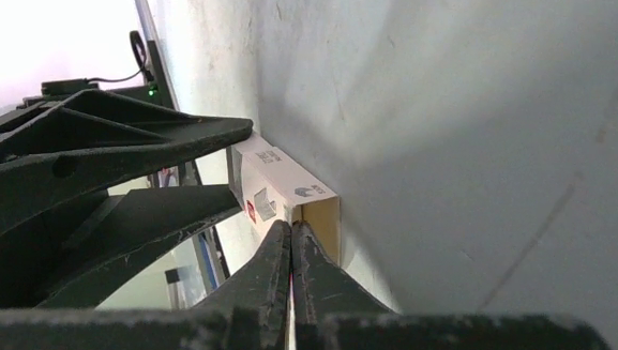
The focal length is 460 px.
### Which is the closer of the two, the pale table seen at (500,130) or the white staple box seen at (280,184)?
pale table

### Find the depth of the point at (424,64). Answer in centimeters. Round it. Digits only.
9

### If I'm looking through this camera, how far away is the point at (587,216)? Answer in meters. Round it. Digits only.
0.07

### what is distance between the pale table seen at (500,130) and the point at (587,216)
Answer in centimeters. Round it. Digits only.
2

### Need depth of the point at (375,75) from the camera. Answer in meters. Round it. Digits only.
0.11

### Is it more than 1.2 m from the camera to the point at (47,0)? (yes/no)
no

